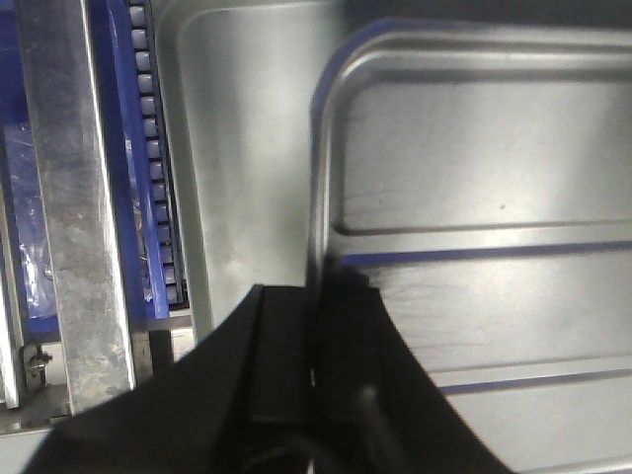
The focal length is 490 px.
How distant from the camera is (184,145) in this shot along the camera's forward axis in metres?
0.272

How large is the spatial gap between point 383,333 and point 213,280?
186 mm

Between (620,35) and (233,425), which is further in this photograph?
(620,35)

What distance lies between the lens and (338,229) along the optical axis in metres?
0.110

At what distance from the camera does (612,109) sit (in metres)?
0.115

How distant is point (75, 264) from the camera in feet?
0.785

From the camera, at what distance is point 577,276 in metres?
0.132

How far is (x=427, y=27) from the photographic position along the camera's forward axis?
9.6cm

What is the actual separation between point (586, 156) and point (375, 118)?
54mm

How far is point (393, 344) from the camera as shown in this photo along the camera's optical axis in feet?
0.293

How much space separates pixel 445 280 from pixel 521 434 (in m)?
0.061

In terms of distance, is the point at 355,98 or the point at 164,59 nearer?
the point at 355,98

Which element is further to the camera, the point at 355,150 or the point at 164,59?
the point at 164,59

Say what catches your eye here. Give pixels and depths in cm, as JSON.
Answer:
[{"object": "silver tray", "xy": [474, 178], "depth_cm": 11.5}]

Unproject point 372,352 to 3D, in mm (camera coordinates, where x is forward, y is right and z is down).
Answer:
(86, 12, 24)

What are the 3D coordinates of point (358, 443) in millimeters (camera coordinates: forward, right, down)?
(69, 7, 32)

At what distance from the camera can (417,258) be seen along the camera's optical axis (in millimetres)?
119

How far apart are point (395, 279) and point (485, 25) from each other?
6.0 centimetres
